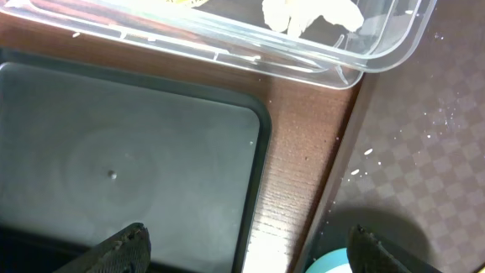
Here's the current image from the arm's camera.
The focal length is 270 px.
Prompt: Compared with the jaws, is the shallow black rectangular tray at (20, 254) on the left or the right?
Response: left

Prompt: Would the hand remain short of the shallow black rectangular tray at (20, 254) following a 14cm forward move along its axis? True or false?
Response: false

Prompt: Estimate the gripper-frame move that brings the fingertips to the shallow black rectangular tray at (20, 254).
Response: 21.3cm to the left, 13.4cm down, 11.0cm forward

